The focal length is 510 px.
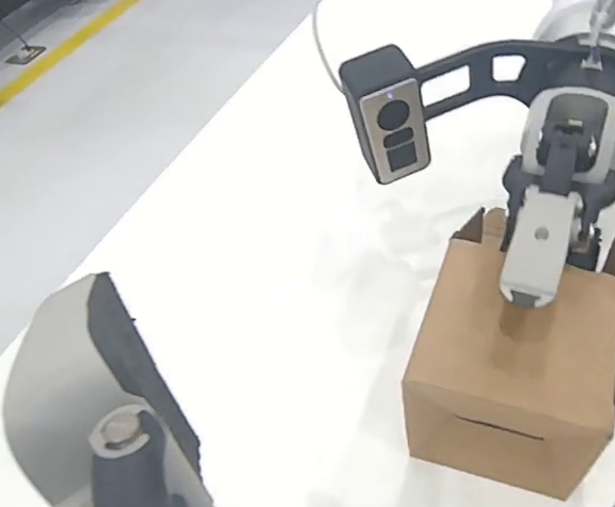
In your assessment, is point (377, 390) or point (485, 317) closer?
point (485, 317)

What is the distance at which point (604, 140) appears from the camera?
20.3 centimetres

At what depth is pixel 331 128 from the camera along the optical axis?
0.448 metres

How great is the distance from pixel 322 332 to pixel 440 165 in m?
0.173

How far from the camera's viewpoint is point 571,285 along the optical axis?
0.206 meters

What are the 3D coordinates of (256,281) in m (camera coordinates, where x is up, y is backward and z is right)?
(-0.018, -0.347, -0.032)

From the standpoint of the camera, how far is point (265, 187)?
1.342ft

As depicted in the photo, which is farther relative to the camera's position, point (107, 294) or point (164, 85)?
point (164, 85)

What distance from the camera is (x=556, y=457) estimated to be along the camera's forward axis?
18.9 cm

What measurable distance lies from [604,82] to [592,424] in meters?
0.163

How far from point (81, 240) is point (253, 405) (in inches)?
47.78

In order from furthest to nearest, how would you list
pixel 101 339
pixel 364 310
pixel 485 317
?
pixel 364 310, pixel 485 317, pixel 101 339

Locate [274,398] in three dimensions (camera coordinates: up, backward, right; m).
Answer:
(-0.080, -0.287, -0.018)

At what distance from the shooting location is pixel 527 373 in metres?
0.185

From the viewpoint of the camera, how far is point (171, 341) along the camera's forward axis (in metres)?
0.326

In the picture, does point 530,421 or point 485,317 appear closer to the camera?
point 530,421

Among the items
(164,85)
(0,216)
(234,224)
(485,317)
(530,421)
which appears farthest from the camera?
(164,85)

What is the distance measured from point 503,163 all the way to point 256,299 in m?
0.216

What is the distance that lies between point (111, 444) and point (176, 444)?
0.034 ft

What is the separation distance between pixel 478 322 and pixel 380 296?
11.9 centimetres

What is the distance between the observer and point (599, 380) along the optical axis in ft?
0.571

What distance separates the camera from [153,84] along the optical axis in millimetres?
1855

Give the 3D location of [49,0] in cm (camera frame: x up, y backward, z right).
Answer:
(111.9, -253.9, -113.1)
